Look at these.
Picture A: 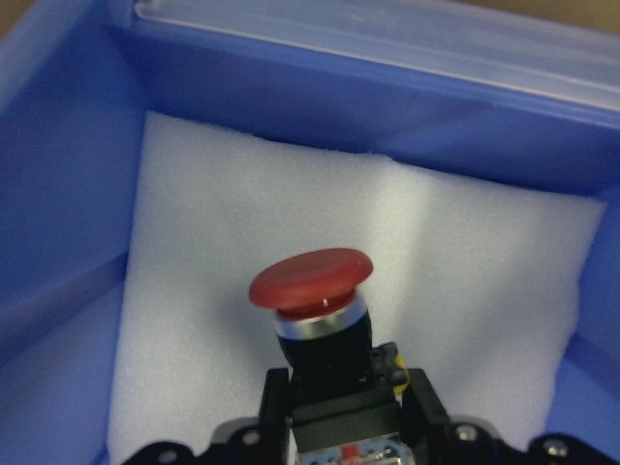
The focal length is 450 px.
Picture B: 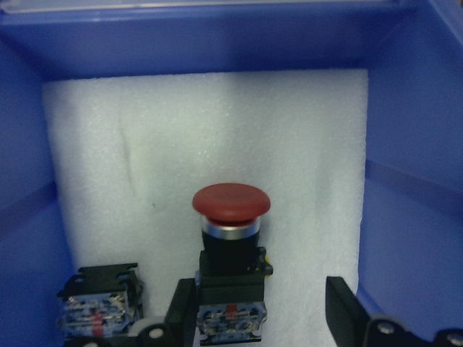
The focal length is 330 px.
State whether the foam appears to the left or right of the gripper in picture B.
Left.

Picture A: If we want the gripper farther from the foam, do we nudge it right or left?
Left.

